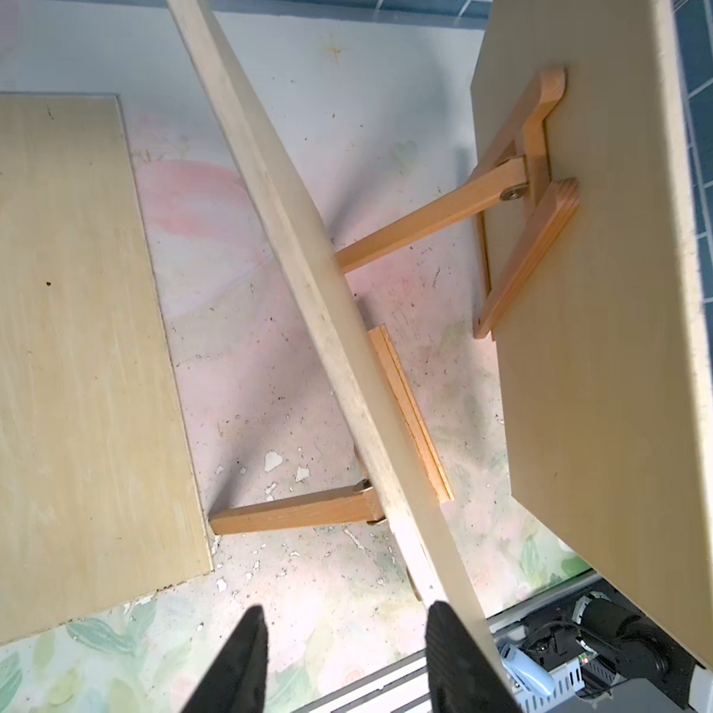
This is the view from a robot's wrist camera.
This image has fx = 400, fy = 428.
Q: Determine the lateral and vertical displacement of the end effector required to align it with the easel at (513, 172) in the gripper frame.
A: Right 120 millimeters, then up 85 millimeters.
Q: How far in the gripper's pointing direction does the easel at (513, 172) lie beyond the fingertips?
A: 259 millimeters.
